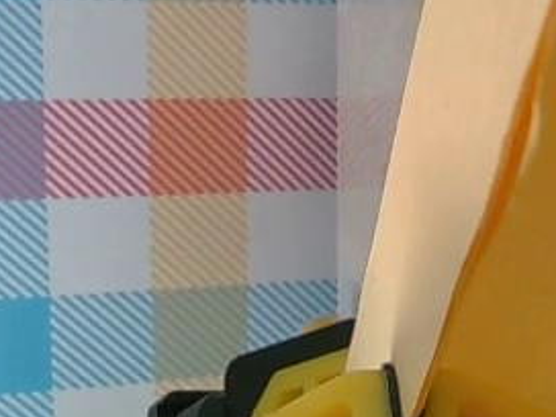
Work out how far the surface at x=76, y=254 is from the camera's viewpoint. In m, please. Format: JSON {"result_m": 0.751}
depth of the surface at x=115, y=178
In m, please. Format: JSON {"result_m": 0.741}
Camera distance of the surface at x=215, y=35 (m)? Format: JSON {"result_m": 0.725}
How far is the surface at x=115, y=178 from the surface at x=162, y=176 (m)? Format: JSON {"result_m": 0.040}
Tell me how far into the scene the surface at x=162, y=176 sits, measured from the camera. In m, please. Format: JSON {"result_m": 0.745}
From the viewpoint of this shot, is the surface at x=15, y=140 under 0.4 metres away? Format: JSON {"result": false}
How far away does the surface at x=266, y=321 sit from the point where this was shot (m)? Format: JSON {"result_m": 0.782}
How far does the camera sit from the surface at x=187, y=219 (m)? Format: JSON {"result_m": 0.755}
